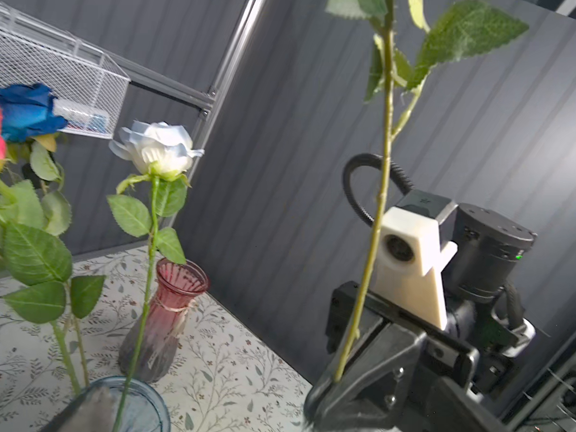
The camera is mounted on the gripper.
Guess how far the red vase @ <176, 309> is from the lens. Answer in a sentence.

It's about 55.4 cm away.

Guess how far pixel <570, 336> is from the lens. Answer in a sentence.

It's about 69.4 cm away.

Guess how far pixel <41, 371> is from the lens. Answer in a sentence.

It's about 51.1 cm away.

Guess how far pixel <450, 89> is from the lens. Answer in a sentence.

It's about 72.4 cm away.

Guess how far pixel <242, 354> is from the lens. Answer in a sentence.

It's about 79.6 cm away.

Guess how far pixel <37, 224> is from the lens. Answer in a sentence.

It's about 24.8 cm away.

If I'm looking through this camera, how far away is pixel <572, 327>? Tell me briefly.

Somewhere near 69.3 cm.

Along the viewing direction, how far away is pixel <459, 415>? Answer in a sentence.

It's 8.3 cm away.

